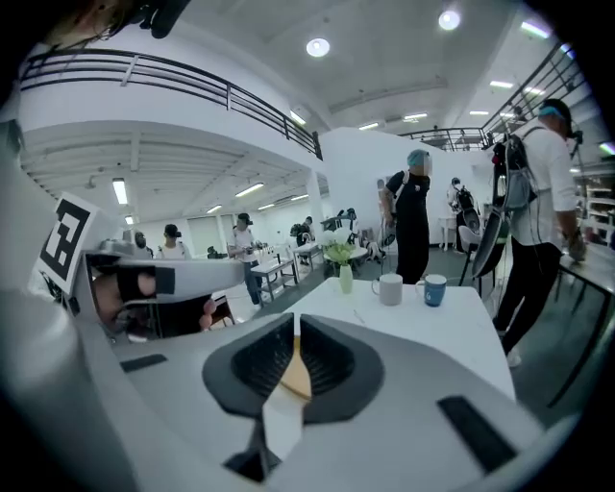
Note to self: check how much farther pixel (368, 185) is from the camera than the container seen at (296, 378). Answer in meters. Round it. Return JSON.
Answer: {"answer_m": 3.1}
